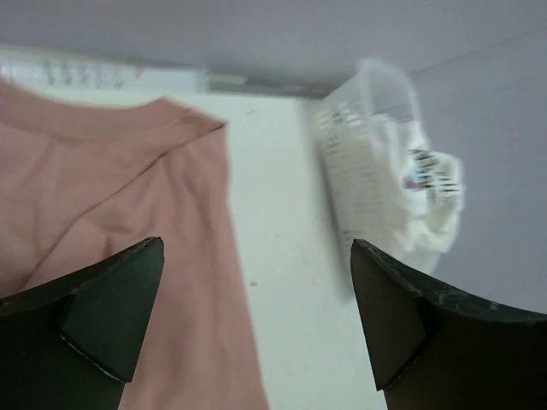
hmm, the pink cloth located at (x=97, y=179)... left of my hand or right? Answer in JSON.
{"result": "left"}

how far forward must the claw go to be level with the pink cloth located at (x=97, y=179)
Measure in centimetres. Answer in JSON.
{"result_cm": 10.4}

